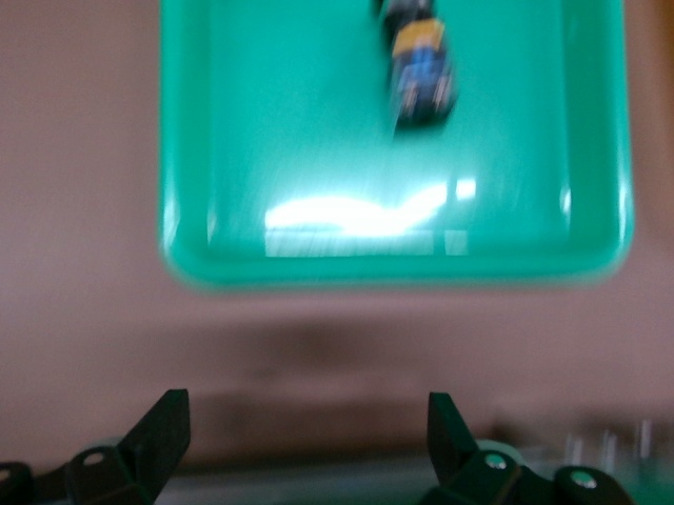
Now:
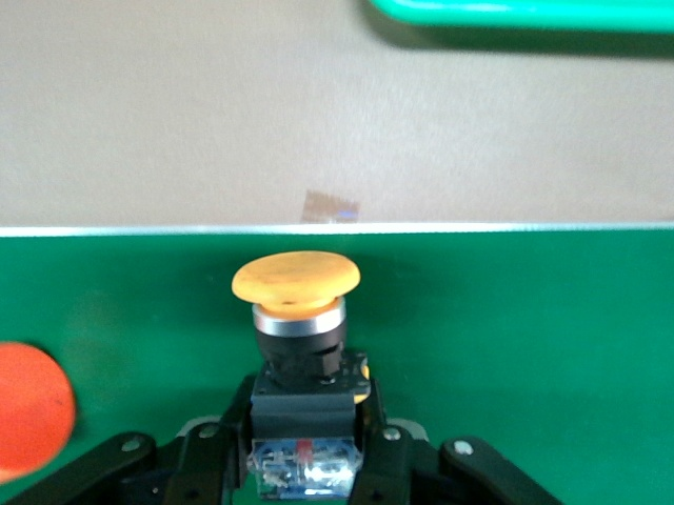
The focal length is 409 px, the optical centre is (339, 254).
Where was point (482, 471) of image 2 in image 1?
on the gripper
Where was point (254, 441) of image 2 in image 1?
on the gripper
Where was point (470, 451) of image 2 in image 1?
on the gripper
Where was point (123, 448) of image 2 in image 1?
on the gripper
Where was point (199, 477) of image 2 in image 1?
on the gripper
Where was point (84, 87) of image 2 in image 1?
out of view
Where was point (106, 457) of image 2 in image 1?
on the gripper
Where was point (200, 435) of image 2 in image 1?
on the gripper
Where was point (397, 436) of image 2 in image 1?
on the gripper
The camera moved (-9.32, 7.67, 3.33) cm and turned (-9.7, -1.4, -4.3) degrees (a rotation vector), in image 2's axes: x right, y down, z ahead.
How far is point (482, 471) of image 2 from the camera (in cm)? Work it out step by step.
Same point in image 1: it moves with the camera, so can't triangulate
Estimated depth ≈ 9.9 cm
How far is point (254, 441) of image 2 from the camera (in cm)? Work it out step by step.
Same point in image 1: it moves with the camera, so can't triangulate
Estimated depth ≈ 12.6 cm
